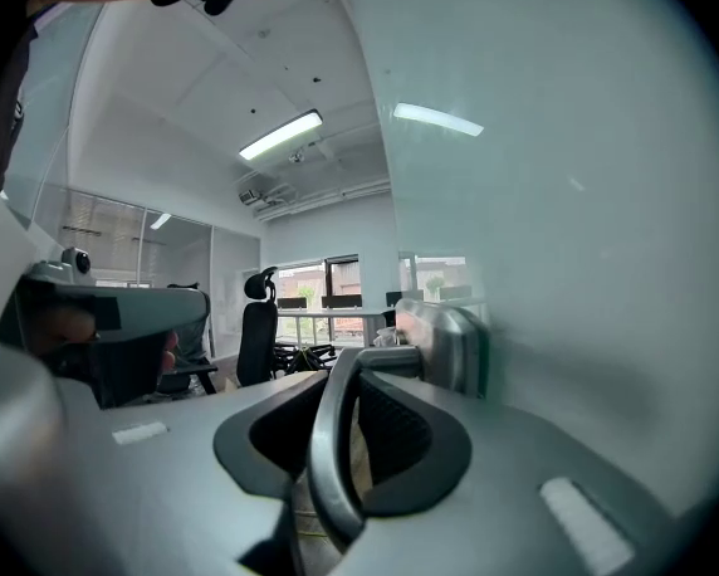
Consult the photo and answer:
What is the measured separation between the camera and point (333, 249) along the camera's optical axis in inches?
146.32

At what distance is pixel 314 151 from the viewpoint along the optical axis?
306.3 centimetres

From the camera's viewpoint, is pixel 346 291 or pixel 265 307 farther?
pixel 346 291

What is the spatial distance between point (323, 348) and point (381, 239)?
213.7cm

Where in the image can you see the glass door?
(554,213)

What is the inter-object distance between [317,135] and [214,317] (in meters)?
3.684

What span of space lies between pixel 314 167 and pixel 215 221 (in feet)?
7.510

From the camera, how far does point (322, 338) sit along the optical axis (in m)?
4.024

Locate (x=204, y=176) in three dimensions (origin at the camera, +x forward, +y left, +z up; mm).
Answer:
(2522, 2822, 2022)

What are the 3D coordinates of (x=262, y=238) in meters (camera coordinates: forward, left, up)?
(4.061, 2.289, 1.163)

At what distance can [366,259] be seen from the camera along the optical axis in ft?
11.412

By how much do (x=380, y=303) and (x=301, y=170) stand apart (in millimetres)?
3254

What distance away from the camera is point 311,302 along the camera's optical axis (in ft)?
13.463

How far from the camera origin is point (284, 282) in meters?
4.343

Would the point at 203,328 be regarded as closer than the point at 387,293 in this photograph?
Yes

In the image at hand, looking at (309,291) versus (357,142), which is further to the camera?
(309,291)

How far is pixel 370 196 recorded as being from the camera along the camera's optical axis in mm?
3409

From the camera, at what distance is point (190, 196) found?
2.358 m
